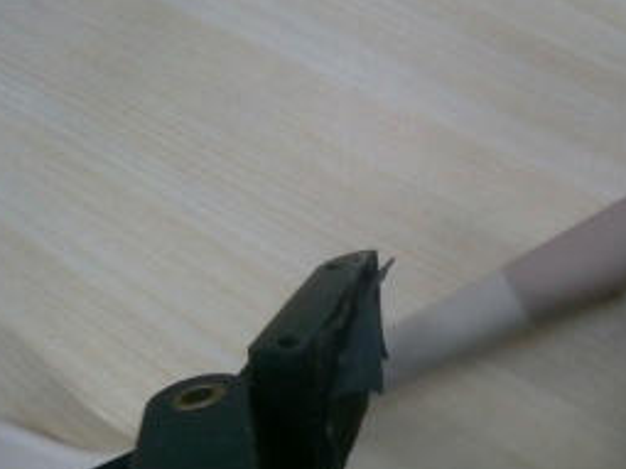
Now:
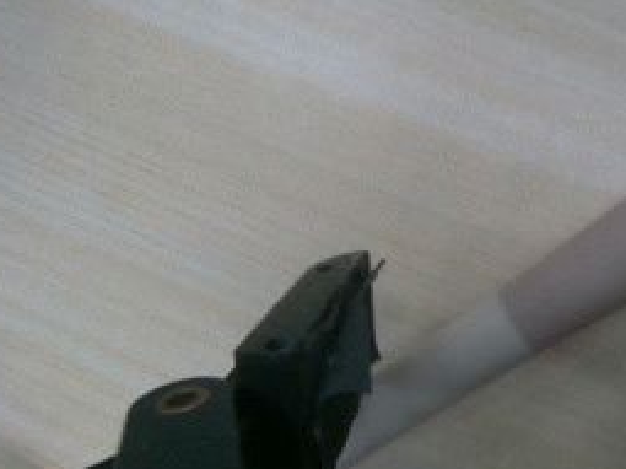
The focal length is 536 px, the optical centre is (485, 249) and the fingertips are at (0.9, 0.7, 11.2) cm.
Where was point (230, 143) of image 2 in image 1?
[292, 135]
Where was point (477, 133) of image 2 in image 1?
[502, 144]
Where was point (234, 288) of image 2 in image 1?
[273, 255]
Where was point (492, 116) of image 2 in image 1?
[516, 131]
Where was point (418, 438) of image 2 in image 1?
[415, 405]
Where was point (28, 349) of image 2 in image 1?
[87, 292]
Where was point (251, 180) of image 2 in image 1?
[304, 167]
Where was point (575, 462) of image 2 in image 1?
[562, 444]
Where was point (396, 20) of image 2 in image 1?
[443, 49]
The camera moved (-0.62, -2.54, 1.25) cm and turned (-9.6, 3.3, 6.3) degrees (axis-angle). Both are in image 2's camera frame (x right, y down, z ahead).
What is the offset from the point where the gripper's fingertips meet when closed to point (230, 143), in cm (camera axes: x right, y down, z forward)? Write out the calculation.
Same point in image 1: (292, 135)
Lens distortion: small
With the camera's turn undone = (292, 135) rotated by (9.6, -3.3, -6.3) degrees = (228, 59)
Disparity in y = 59 - 143 = -84 px
Pixels from centre = 59 - 249 = -190 px
Depth = (focal length * move down - pixels from centre * move ahead) / disparity = (536 * (-2.54) - (-190) * 1.25) / (-84) = (-1361.44 - (-237.5)) / (-84) = -1123.94 / (-84) = 13.4 cm
Right of the camera = (x - centre x) * depth / focal length = (230 - 485) * 13.4 / 536 = -6.4 cm
Down from the camera = (y - centre y) * depth / focal length = (143 - 249) * 13.4 / 536 = -2.7 cm
From the fingertips = (right, down, depth) - fingertips = (-6.4, -2.7, 13.4) - (0.9, 0.7, 11.2) = (-7.3, -3.4, 2.2) cm
Would closing now pinch that exact spot? no
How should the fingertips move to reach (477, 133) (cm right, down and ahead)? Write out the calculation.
Same point in image 1: (502, 144)
Lens distortion: small
With the camera's turn undone = (502, 144) rotated by (9.6, -3.3, -6.3) degrees = (454, 47)
Disparity in y = 47 - 133 = -86 px
Pixels from centre = 47 - 249 = -202 px
Depth = (focal length * move down - pixels from centre * move ahead) / disparity = (536 * (-2.54) - (-202) * 1.25) / (-86) = (-1361.44 - (-252.5)) / (-86) = -1108.94 / (-86) = 12.9 cm
Right of the camera = (x - centre x) * depth / focal length = (477 - 485) * 12.9 / 536 = -0.2 cm
Down from the camera = (y - centre y) * depth / focal length = (133 - 249) * 12.9 / 536 = -2.8 cm
From the fingertips = (right, down, depth) - fingertips = (-0.2, -2.8, 12.9) - (0.9, 0.7, 11.2) = (-1.1, -3.5, 1.7) cm
Would closing now pinch that exact spot? no
